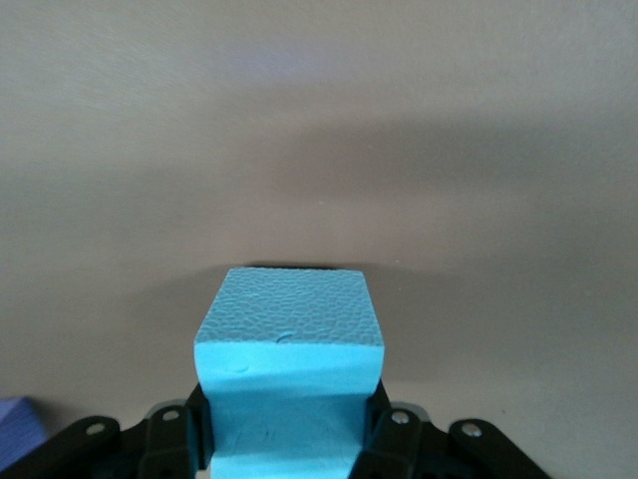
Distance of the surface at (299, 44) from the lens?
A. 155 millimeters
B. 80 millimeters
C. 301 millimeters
A. 155 millimeters
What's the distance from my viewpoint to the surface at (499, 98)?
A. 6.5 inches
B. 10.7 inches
A. 6.5 inches
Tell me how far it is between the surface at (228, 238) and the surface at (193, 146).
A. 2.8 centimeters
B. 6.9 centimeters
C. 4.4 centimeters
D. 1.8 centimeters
C. 4.4 centimeters
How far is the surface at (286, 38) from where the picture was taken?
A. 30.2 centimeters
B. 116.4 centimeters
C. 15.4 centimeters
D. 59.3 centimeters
C. 15.4 centimeters
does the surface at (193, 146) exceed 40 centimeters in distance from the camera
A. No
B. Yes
A. No
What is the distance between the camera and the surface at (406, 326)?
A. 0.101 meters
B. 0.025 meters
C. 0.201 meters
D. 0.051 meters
C. 0.201 meters
